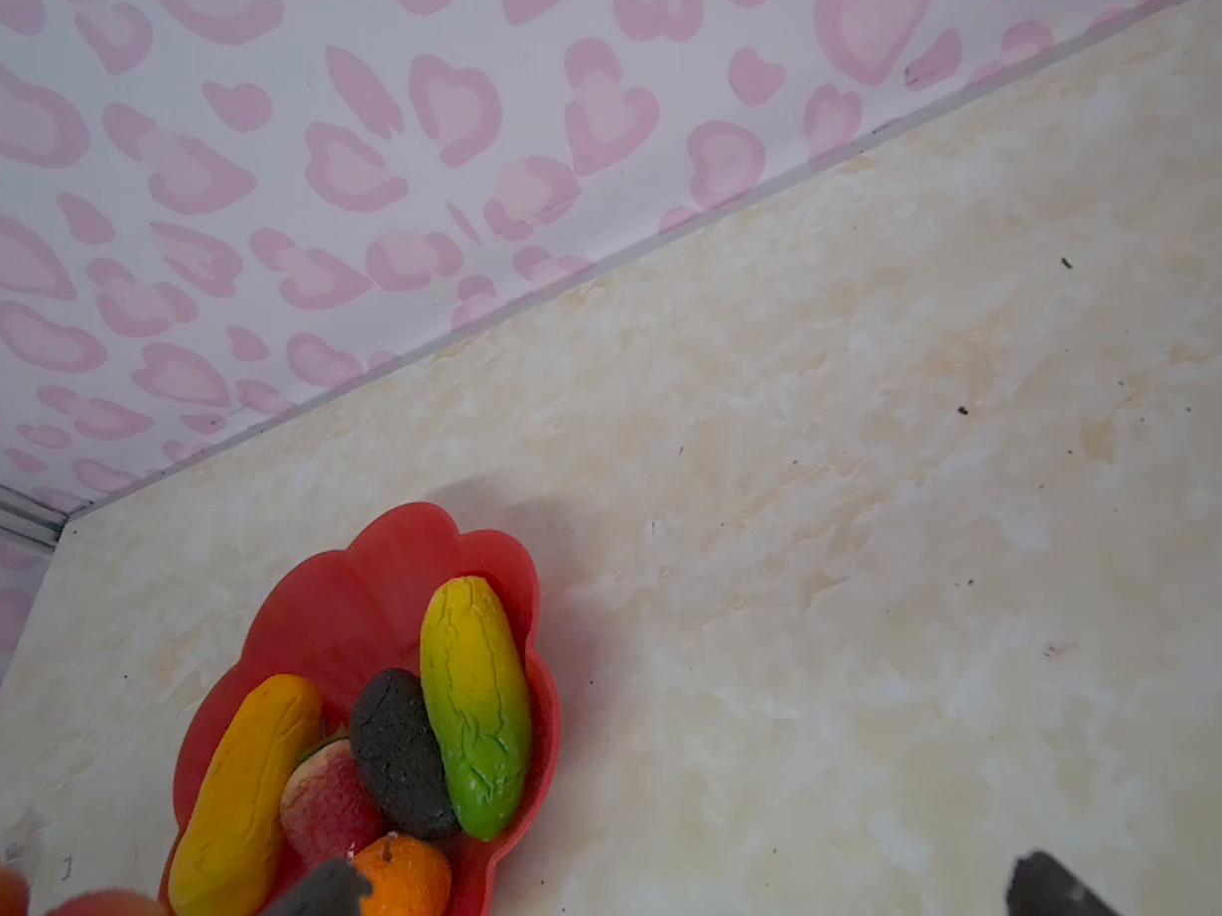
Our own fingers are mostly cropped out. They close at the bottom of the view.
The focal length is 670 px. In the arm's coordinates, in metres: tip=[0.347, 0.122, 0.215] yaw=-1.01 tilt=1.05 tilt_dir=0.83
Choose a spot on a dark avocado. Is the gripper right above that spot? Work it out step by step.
Dark avocado: pixel (396, 749)
Spot straight below the gripper: (894, 909)
Gap right in the image ≈ -0.219 m
Gap up in the image ≈ 0.067 m
Image right, in the arm's axes = (cos(yaw), sin(yaw)) = (cos(-1.01), sin(-1.01)) = (0.532, -0.847)
Image up, in the arm's axes = (-sin(yaw), cos(yaw)) = (0.847, 0.532)
Move = gap right × image right + gap up × image up = -0.219 × (0.532, -0.847) + 0.067 × (0.847, 0.532) = (-0.060, 0.221) m
Target = tip + move = (0.347, 0.122) + (-0.060, 0.221) = (0.287, 0.343) m
Length of the move = √((-0.060)² + 0.221²) = 0.229 m
Lined up (within 0.02 m)? 0.229 ≥ 0.02, so no
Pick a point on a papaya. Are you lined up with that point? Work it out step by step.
Papaya: pixel (469, 654)
Spot straight below the gripper: (894, 909)
Gap right in the image ≈ -0.178 m
Gap up in the image ≈ 0.104 m
Image right, in the arm's axes = (cos(yaw), sin(yaw)) = (cos(-1.01), sin(-1.01)) = (0.532, -0.847)
Image up, in the arm's axes = (-sin(yaw), cos(yaw)) = (0.847, 0.532)
Move = gap right × image right + gap up × image up = -0.178 × (0.532, -0.847) + 0.104 × (0.847, 0.532) = (-0.007, 0.206) m
Target = tip + move = (0.347, 0.122) + (-0.007, 0.206) = (0.340, 0.328) m
Length of the move = √((-0.007)² + 0.206²) = 0.206 m
Lined up (within 0.02 m)? 0.206 ≥ 0.02, so no
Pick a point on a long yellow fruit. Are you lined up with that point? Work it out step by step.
Long yellow fruit: pixel (216, 877)
Spot straight below the gripper: (894, 909)
Gap right in the image ≈ -0.308 m
Gap up in the image ≈ 0.016 m
Image right, in the arm's axes = (cos(yaw), sin(yaw)) = (cos(-1.01), sin(-1.01)) = (0.532, -0.847)
Image up, in the arm's axes = (-sin(yaw), cos(yaw)) = (0.847, 0.532)
Move = gap right × image right + gap up × image up = -0.308 × (0.532, -0.847) + 0.016 × (0.847, 0.532) = (-0.150, 0.269) m
Target = tip + move = (0.347, 0.122) + (-0.150, 0.269) = (0.197, 0.391) m
Length of the move = √((-0.150)² + 0.269²) = 0.308 m
Lined up (within 0.02 m)? 0.308 ≥ 0.02, so no
